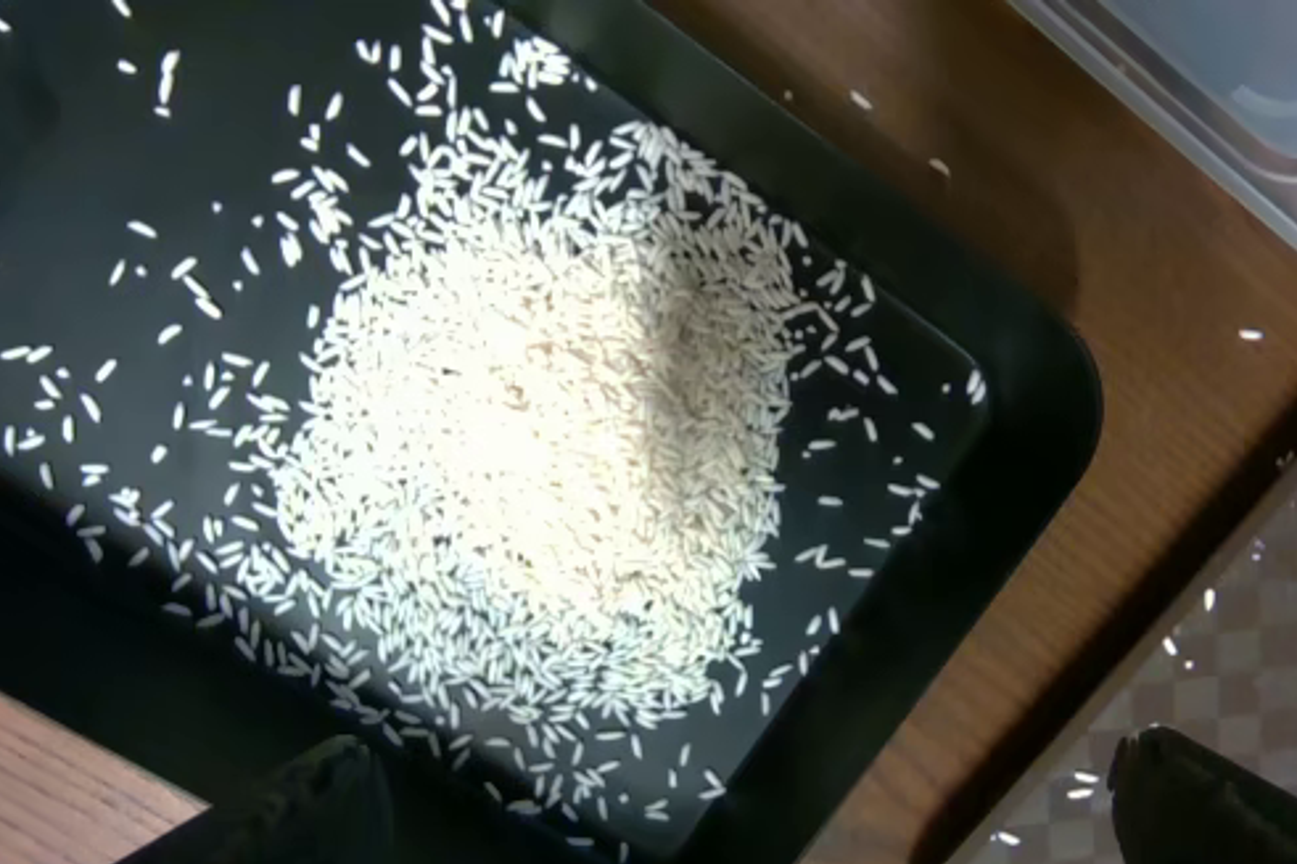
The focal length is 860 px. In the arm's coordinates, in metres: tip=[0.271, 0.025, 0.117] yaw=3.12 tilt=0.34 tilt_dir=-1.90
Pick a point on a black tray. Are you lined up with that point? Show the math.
Black tray: at (40, 622)
Where the gripper would land: (689, 546)
Error right in the picture ≈ -0.148 m
Error up in the picture ≈ -0.013 m
Picture right, in the arm's axes = (cos(yaw), sin(yaw)) = (cos(3.12), sin(3.12)) = (-1.000, 0.022)
Picture up, in the arm's axes = (-sin(yaw), cos(yaw)) = (-0.022, -1.000)
Move = error right × picture right + error up × picture up = -0.148 × (-1.000, 0.022) + (-0.013) × (-0.022, -1.000) = (0.148, 0.010) m
New position = tip + move = (0.271, 0.025) + (0.148, 0.010) = (0.419, 0.035) m
Length of the move = √(0.148² + 0.010²) = 0.148 m
Lined up (within 0.02 m)? 0.148 ≥ 0.02, so no
